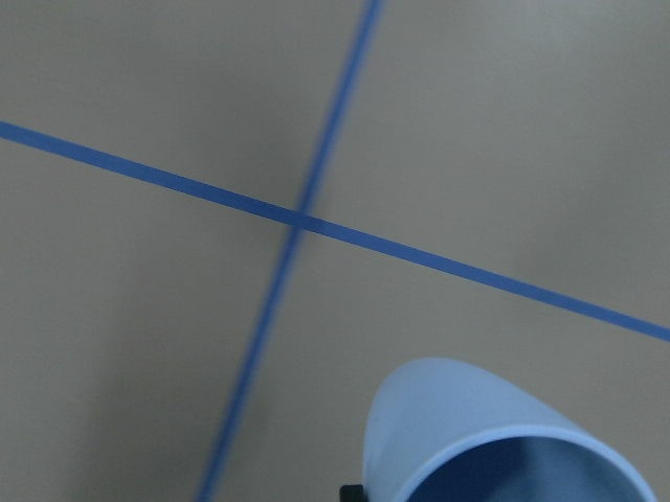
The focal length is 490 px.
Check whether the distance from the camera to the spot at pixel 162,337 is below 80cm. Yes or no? Yes
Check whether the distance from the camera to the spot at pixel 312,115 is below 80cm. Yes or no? Yes
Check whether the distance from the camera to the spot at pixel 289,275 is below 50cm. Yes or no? Yes
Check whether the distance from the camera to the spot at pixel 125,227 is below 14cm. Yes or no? No
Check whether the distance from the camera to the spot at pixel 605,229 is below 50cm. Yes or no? Yes
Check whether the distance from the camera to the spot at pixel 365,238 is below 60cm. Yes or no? Yes
